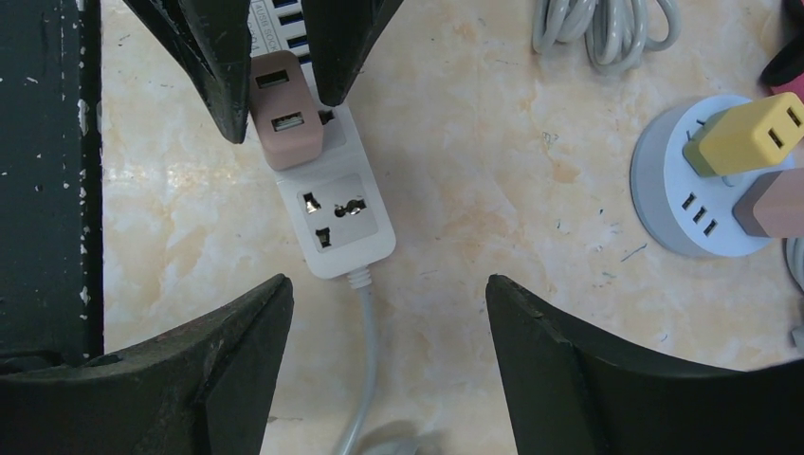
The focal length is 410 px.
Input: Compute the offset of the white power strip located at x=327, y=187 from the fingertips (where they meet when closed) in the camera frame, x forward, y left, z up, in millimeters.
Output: (64, 35, 43)
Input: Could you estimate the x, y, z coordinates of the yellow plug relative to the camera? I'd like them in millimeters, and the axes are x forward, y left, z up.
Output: (222, -188, 50)
